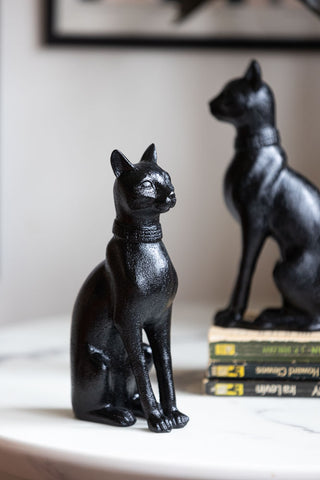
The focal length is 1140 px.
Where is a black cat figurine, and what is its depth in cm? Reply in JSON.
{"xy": [129, 308], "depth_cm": 79.2}
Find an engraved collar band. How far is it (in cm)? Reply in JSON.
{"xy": [137, 232], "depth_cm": 79.6}
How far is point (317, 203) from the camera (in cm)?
98.5
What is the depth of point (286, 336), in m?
0.935
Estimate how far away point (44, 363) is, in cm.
102.9
